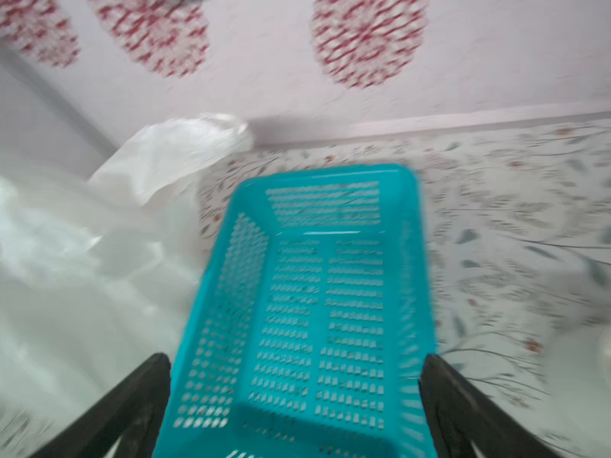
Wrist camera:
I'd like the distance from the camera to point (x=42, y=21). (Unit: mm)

467 mm.

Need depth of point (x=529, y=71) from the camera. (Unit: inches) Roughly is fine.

16 in.

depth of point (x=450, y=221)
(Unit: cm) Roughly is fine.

38 cm.

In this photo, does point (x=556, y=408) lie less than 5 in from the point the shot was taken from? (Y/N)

N.

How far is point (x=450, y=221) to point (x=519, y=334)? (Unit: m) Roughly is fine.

0.15 m.

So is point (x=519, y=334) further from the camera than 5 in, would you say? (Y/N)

Y.

